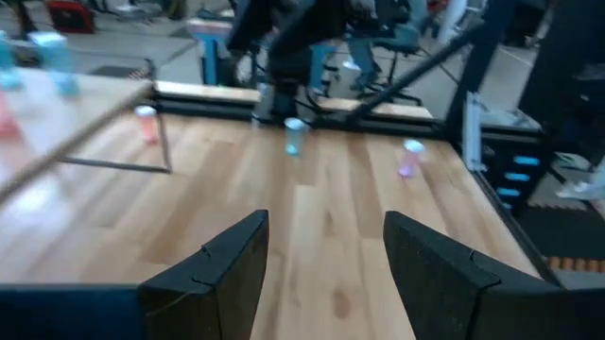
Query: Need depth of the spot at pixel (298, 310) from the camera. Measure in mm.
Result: roughly 318 millimeters
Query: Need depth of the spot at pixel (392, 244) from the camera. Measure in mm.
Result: roughly 98 millimeters
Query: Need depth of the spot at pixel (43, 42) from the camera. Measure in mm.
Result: roughly 326 millimeters
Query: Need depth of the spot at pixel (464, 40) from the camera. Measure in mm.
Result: roughly 541 millimeters
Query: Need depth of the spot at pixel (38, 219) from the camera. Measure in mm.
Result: roughly 387 millimeters
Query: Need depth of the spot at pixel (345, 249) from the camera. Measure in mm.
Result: roughly 389 millimeters
